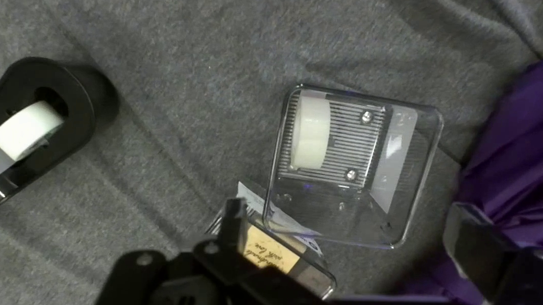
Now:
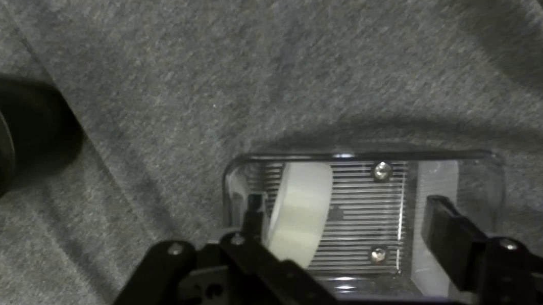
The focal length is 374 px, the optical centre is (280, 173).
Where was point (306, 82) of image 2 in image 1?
[277, 42]
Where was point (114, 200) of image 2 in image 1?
[148, 145]
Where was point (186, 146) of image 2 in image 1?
[196, 99]
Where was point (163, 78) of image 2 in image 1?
[170, 51]
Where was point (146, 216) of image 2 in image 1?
[174, 152]
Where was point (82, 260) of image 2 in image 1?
[129, 192]
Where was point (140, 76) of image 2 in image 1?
[156, 51]
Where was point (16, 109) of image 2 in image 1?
[81, 83]
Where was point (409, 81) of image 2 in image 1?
[350, 33]
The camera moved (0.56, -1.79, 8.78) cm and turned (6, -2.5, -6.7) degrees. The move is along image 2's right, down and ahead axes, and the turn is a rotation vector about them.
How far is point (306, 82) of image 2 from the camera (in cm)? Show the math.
In image 1: (277, 42)
Lens distortion: small
Corrected for the turn = (277, 42) rotated by (-6, 2.5, 6.7) degrees = (306, 86)
Disparity in y = 86 - 82 = 4 px, too small to triangulate
Depth by eye ≈ 19.7 cm
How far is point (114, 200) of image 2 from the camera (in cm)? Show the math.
In image 1: (148, 145)
Lens distortion: small
Corrected for the turn = (148, 145) rotated by (-6, 2.5, 6.7) degrees = (168, 170)
Disparity in x = 168 - 114 = 54 px
Pixels from centre = 168 - 280 = -112 px
Depth = (focal length · move right - pixels from centre · move ahead) / disparity = (374 · 0.56 - (-112) · 8.78) / 54 = (209.44 - (-983.36)) / 54 = 1192.8 / 54 = 22.1 cm
